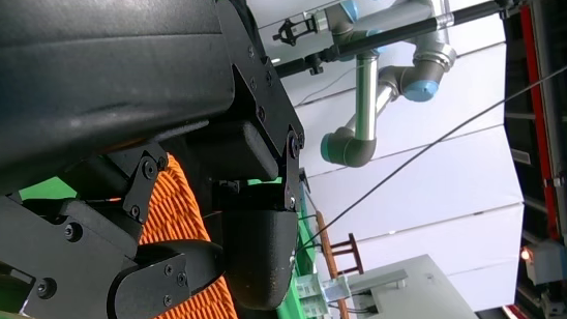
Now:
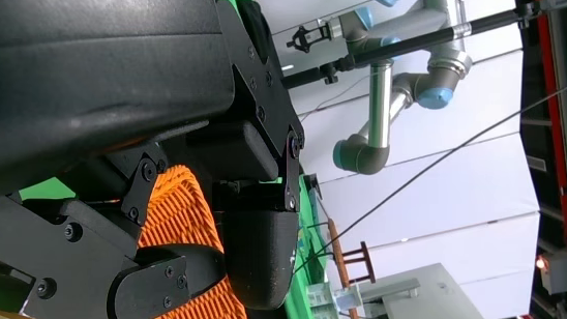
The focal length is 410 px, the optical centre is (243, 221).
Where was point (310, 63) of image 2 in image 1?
[296, 55]
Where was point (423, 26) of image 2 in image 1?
[408, 18]
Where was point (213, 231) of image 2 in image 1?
[198, 219]
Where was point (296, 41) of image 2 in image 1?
[282, 35]
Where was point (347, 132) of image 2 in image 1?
[334, 125]
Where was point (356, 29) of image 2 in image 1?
[342, 22]
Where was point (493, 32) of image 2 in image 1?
[475, 22]
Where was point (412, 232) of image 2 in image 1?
[399, 224]
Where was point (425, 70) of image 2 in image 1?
[411, 63]
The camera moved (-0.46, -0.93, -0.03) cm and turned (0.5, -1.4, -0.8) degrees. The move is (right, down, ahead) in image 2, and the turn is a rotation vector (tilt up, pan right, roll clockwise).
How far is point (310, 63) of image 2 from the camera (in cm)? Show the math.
Same point in image 1: (296, 55)
Lens distortion: small
With the camera's turn undone = (296, 55) rotated by (-0.5, 1.4, 0.8) degrees = (308, 59)
Disparity in y = 59 - 63 = -4 px, too small to triangulate
Depth ≈ 150.0 cm
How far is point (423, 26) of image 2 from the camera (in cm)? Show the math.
Same point in image 1: (408, 18)
Lens distortion: small
With the camera's turn undone = (408, 18) rotated by (-0.5, 1.4, 0.8) degrees = (422, 23)
Disparity in y = 23 - 26 = -3 px, too small to triangulate
Depth ≈ 142.1 cm
